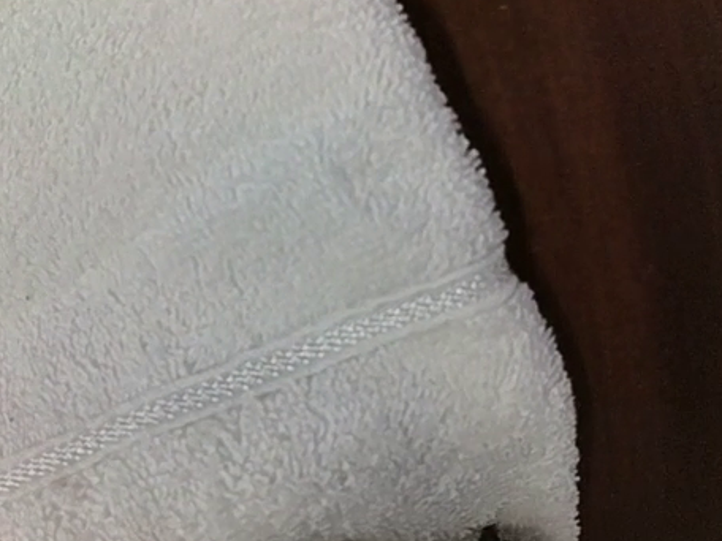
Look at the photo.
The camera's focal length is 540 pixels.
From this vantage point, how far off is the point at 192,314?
roughly 8.3 cm

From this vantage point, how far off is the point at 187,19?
roughly 7.6 cm

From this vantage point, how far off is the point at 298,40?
roughly 7.7 cm

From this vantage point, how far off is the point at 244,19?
roughly 7.6 cm

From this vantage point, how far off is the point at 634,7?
roughly 7.8 cm

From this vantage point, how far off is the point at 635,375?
roughly 9.0 cm

